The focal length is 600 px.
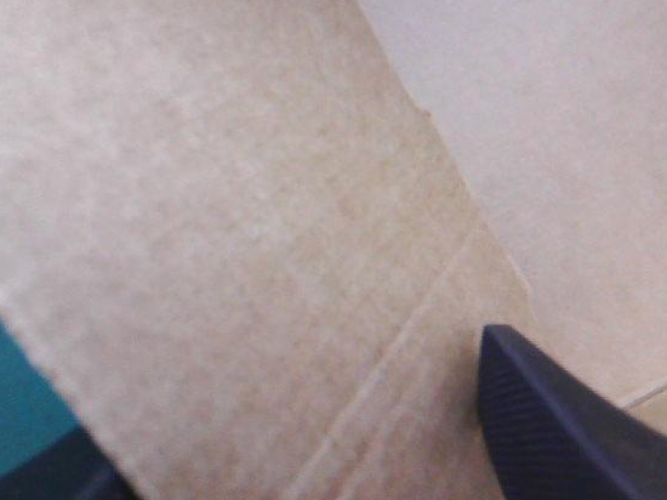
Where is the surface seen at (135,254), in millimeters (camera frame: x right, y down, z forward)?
(-25, 0, 77)

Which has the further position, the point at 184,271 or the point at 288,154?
the point at 288,154

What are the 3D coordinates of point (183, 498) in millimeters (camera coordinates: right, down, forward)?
(-18, 29, 73)

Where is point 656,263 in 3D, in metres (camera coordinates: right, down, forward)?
(0.100, 0.004, 0.186)

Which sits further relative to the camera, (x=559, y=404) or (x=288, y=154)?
(x=288, y=154)

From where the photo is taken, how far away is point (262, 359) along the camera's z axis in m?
0.09

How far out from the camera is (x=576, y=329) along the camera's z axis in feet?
0.63

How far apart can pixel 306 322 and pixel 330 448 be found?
1.9cm

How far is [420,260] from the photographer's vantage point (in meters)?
0.14

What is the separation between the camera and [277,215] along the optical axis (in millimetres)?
101

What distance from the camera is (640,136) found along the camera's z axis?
18.4 centimetres

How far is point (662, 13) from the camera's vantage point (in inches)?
7.12

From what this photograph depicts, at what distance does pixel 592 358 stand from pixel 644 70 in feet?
0.30

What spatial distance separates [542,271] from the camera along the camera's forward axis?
19.1cm

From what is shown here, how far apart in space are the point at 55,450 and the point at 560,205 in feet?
0.52

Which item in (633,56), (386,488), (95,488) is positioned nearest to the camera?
(95,488)

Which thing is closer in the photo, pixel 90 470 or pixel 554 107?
pixel 90 470

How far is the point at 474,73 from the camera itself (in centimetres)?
18.9

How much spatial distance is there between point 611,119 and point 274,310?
5.57 inches

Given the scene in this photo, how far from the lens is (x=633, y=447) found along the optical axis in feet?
0.25

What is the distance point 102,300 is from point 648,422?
0.585 feet

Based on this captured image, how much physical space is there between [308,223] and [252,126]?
0.02 metres

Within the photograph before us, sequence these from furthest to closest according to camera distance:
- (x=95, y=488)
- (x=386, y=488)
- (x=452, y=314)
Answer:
1. (x=452, y=314)
2. (x=386, y=488)
3. (x=95, y=488)
